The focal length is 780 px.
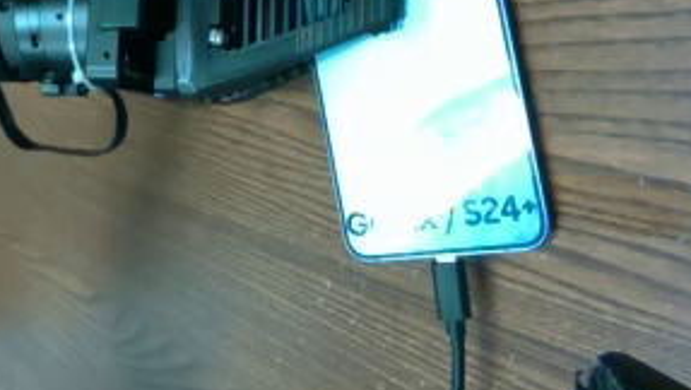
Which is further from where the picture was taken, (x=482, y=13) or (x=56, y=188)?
(x=56, y=188)

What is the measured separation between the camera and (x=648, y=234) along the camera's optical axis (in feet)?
0.84

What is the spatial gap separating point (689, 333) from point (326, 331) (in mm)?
162

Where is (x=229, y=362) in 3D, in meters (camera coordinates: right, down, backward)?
(-0.064, 0.090, -0.433)

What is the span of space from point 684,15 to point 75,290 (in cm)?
47.0

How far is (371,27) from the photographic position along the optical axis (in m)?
0.28

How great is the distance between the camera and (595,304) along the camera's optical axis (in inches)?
10.73

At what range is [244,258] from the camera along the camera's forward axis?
40.8cm

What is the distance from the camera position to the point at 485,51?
273mm

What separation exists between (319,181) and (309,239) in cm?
2.9

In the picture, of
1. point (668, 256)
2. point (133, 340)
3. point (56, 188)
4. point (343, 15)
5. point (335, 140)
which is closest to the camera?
point (668, 256)

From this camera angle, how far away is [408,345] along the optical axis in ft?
1.10

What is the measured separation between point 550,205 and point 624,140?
0.03 m

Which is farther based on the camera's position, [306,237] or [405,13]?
[306,237]

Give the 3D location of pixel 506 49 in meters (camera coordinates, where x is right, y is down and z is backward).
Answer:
(0.052, -0.049, -0.269)

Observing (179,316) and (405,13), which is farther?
(179,316)

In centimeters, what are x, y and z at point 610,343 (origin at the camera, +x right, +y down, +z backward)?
(8.1, 4.5, -27.1)

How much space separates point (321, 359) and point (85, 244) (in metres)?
0.25

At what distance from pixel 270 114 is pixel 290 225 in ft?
0.17

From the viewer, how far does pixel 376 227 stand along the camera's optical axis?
12.68 inches

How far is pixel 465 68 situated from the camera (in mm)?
279

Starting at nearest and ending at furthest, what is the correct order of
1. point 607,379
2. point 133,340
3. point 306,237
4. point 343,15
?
point 607,379 → point 343,15 → point 306,237 → point 133,340

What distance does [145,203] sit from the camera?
47.8 centimetres
